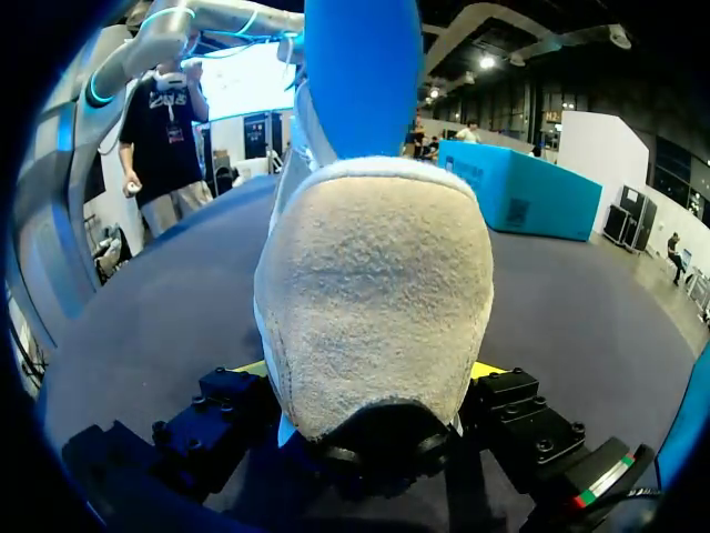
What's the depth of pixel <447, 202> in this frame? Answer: 0.054 meters.
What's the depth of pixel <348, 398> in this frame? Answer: 0.055 meters.
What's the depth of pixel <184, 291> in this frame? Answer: 0.192 meters.
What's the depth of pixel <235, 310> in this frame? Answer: 0.177 meters.
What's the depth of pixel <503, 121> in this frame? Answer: 4.764 meters.
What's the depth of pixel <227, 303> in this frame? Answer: 0.183 meters.
